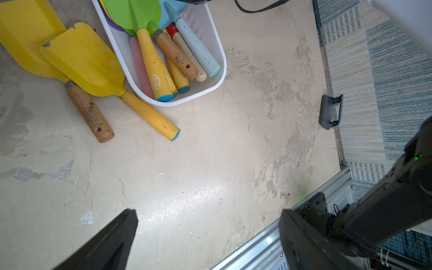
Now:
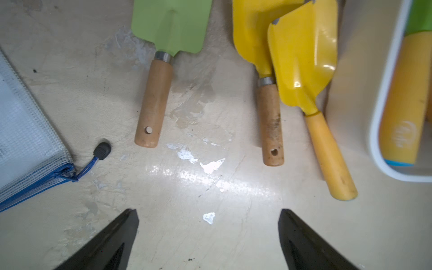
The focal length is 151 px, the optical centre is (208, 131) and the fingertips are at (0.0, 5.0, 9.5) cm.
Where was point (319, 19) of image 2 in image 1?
[87, 36]
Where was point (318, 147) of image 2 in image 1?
[141, 114]
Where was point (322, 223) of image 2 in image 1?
[187, 165]
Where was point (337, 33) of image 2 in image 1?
[106, 41]
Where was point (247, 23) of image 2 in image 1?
[31, 52]
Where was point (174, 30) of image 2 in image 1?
out of view
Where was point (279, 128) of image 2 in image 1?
[94, 112]
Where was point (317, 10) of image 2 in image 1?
[80, 32]
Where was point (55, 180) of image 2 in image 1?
out of view
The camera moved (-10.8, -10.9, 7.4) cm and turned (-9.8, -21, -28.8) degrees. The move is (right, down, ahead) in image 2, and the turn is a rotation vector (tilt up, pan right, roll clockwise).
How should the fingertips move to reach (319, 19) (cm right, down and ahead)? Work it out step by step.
Same point in image 1: (87, 36)
Lens distortion: small
Without the rotation = (87, 36) rotated by (9.8, 21, 28.8) degrees = (209, -21)
Shift in x = 209 - 319 = -110 px
Pixels from centre = 209 - 208 = 1 px
Depth = (focal length * move right - pixels from centre * move ahead) / shift = (151 * (-10.8) - 1 * 7.4) / (-110) = (-1630.8 - 7.4) / (-110) = -1638.2 / (-110) = 14.9 cm
Right of the camera: about 11.0 cm
Down from the camera: about -10.3 cm
Offset = (right, down, depth) - fingertips = (11.0, -10.3, 14.9) - (0.0, 5.0, 9.5) = (11.0, -15.3, 5.4) cm
Would the fingertips close on that exact spot? no
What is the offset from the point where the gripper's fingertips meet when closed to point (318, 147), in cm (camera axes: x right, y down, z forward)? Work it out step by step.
Same point in image 1: (141, 114)
Lens distortion: small
Without the rotation = (141, 114) rotated by (9.8, 21, 28.8) degrees = (219, 74)
Shift in x = 219 - 318 = -99 px
Pixels from centre = 219 - 208 = 11 px
Depth = (focal length * move right - pixels from centre * move ahead) / shift = (151 * (-10.8) - 11 * 7.4) / (-99) = (-1630.8 - 81.4) / (-99) = -1712.2 / (-99) = 17.3 cm
Right of the camera = (x - centre x) * depth / focal length = (318 - 208) * 17.3 / 151 = 12.6 cm
Down from the camera = (y - centre y) * depth / focal length = (147 - 131) * 17.3 / 151 = 1.8 cm
Offset = (right, down, depth) - fingertips = (12.6, 1.8, 17.3) - (0.0, 5.0, 9.5) = (12.6, -3.2, 7.8) cm
Would the fingertips close on that exact spot? no
